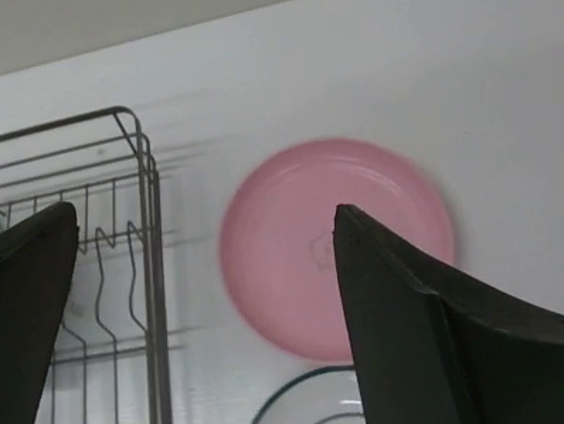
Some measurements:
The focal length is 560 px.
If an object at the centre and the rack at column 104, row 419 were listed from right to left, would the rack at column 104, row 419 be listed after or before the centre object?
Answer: After.
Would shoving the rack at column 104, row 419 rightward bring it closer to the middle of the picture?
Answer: Yes.
